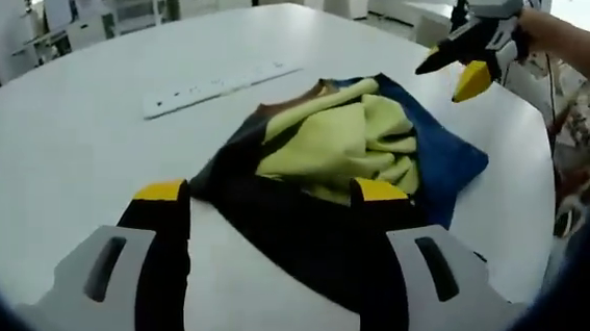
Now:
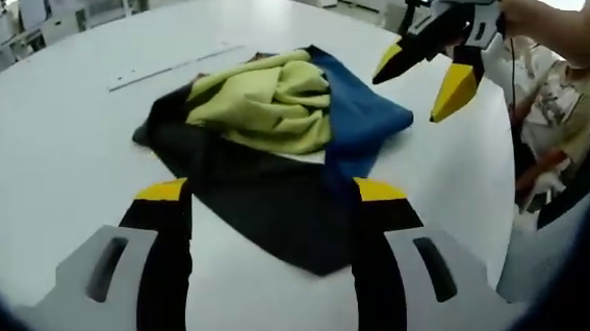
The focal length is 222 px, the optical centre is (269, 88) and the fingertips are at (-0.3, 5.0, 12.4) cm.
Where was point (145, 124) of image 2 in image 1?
[206, 173]
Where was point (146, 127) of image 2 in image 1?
[207, 178]
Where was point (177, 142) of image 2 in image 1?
[250, 201]
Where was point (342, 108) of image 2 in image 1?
[427, 153]
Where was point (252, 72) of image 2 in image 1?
[330, 110]
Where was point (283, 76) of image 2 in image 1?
[368, 117]
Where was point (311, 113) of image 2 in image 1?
[398, 160]
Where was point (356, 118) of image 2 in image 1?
[439, 163]
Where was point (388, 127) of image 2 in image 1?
[467, 171]
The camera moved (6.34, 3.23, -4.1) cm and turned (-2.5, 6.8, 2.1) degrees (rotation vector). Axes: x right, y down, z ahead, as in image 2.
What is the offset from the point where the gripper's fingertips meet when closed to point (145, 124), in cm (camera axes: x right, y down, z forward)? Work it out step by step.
Match in image 1: (206, 173)
Lens distortion: noticeable, but triangulation still works here
Corrected for the turn = (206, 173) rotated by (2.5, -6.8, -2.1) degrees = (181, 168)
Shift in y = 168 - 124 = 44 px
Pixels from centre = 168 - 88 = 80 px
Depth = (focal length * move down - pixels from centre * move ahead) / shift = (222 * 3.23 - 80 * (-4.1)) / 44 = (717.06 - (-328)) / 44 = 1045.06 / 44 = 23.8 cm
Right of the camera ~ -15.3 cm
Down from the camera ~ 4.3 cm
From the fingertips = (right, down, depth) - fingertips = (-15.3, 4.3, 23.8) - (-0.3, 5.0, 12.4) = (-15.0, -0.7, 11.4) cm
Would the fingertips close on that exact spot? no
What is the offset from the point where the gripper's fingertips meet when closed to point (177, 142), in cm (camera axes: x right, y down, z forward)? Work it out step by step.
Match in image 1: (250, 201)
Lens distortion: too large to triangulate
Depth ~ 20.7 cm
Right of the camera ~ -9.4 cm
Down from the camera ~ 5.4 cm
From the fingertips = (right, down, depth) - fingertips = (-9.4, 5.4, 20.7) - (-0.3, 5.0, 12.4) = (-9.1, 0.4, 8.3) cm
Would the fingertips close on that exact spot? no
